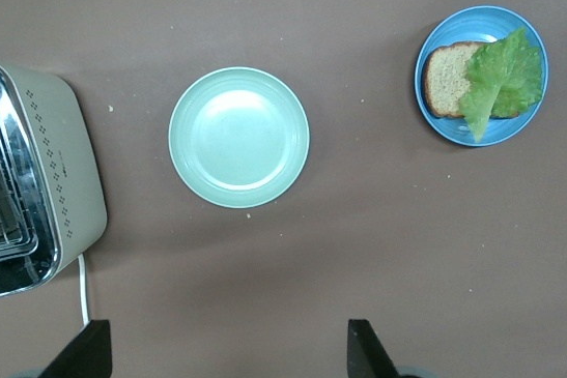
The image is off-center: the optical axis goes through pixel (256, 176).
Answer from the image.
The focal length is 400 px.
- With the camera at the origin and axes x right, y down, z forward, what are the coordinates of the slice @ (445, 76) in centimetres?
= (27.0, -14.3, 57.0)
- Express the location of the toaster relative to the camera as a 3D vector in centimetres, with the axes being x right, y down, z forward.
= (-24.6, -5.1, 39.5)
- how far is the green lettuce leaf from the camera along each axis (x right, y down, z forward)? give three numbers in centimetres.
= (34.6, -14.3, 55.4)
